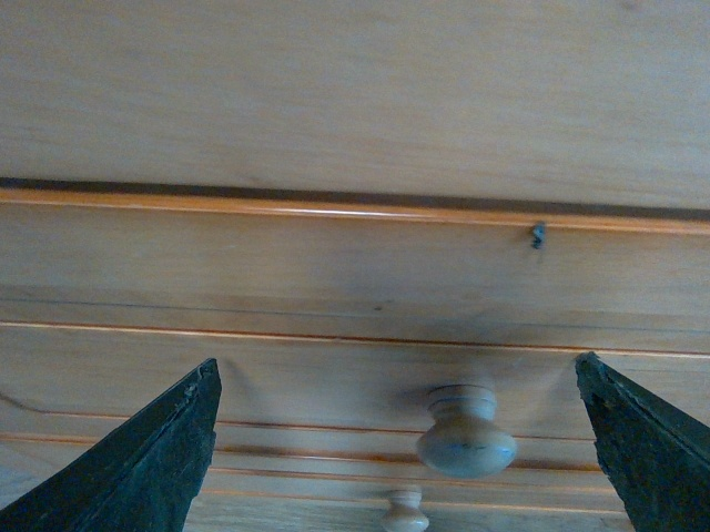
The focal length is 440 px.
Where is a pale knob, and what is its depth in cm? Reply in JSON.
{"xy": [465, 429], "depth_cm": 10.6}
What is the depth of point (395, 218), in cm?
6.5
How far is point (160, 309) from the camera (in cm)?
9.0
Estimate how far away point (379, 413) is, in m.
0.13
